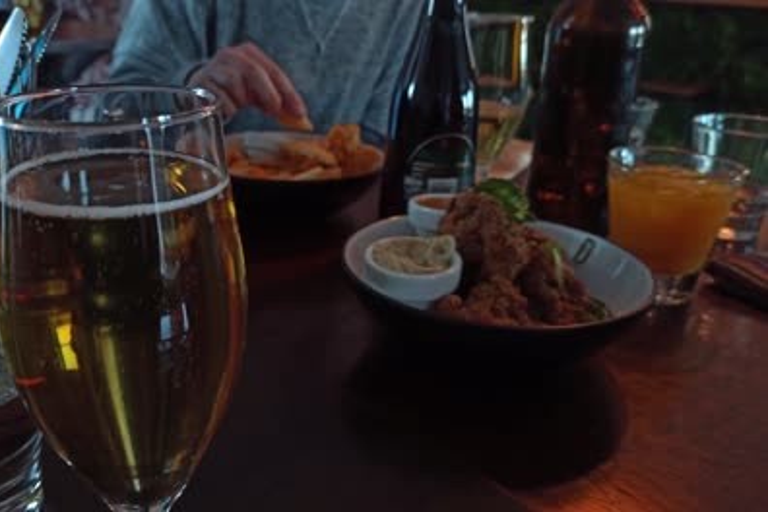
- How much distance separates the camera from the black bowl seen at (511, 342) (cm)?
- about 59.0 centimeters
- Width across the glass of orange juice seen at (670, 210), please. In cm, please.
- about 7.8 centimeters
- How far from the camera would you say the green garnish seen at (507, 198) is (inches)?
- about 28.1 inches
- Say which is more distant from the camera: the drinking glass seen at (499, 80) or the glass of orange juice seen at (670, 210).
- the drinking glass
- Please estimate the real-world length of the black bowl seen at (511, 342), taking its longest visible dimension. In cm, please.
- about 15.5 centimeters
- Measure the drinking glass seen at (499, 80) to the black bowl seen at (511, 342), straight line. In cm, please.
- about 40.8 centimeters
